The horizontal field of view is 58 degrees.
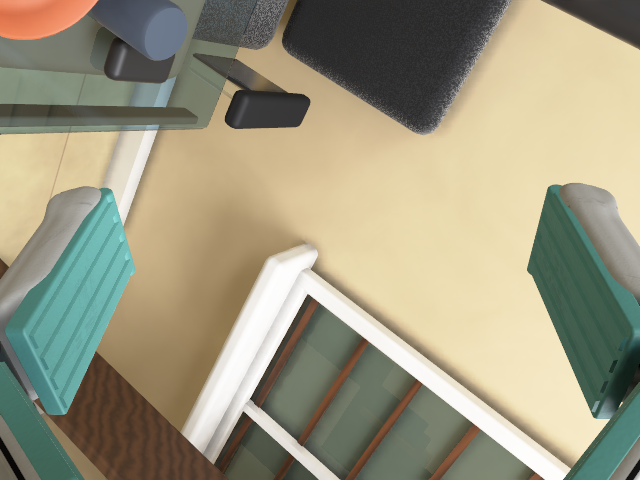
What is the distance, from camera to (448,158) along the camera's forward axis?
1.486 meters

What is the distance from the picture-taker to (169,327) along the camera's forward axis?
2.086 metres

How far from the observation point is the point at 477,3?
4.188ft

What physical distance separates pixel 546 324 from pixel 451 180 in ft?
1.418

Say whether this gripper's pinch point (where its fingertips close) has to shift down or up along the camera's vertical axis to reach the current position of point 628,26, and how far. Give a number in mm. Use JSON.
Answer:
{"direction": "up", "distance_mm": 207}

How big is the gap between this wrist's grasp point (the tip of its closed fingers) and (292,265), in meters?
1.472

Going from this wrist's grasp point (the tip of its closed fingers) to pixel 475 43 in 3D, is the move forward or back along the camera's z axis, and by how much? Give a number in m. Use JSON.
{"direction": "forward", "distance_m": 1.170}

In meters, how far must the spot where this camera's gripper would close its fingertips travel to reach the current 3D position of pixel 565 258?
0.052

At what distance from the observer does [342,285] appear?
170.7cm

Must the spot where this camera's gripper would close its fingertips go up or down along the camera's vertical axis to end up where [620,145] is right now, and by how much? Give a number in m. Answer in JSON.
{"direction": "up", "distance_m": 0.209}

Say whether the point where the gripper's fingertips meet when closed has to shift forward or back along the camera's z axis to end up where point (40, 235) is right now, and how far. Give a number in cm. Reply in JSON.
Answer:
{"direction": "back", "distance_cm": 2.0}

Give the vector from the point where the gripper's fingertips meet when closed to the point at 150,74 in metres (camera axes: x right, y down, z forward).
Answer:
(-0.239, -0.229, 0.672)

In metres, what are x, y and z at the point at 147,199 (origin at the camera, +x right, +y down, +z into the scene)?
(-0.604, -0.142, 2.023)

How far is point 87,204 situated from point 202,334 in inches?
76.94

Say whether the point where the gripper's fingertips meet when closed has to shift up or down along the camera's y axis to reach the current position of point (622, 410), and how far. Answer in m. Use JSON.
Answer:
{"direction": "down", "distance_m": 0.027}

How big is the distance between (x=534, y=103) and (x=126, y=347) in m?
1.682

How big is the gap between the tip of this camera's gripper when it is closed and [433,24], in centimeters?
131.8

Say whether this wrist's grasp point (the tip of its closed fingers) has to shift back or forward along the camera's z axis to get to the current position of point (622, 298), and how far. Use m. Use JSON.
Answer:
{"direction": "back", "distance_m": 0.038}

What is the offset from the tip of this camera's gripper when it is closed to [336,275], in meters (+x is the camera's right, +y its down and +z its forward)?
(0.047, 0.108, 1.574)

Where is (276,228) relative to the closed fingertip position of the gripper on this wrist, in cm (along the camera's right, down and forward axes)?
(-13.6, -3.2, 164.7)
